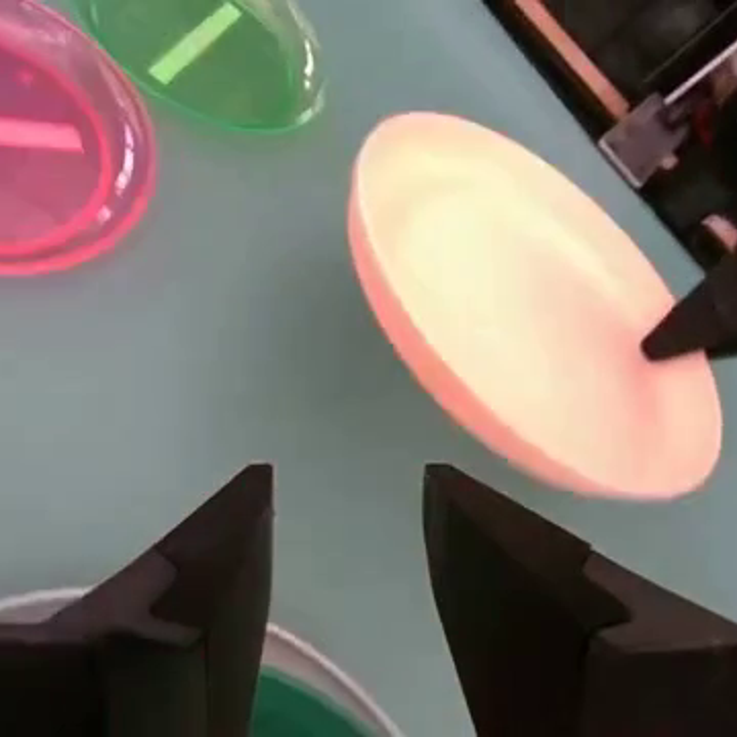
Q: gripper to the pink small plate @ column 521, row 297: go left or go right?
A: right
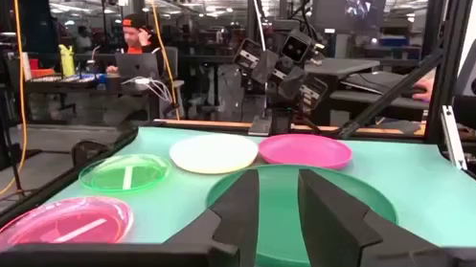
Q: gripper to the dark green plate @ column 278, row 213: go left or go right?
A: right
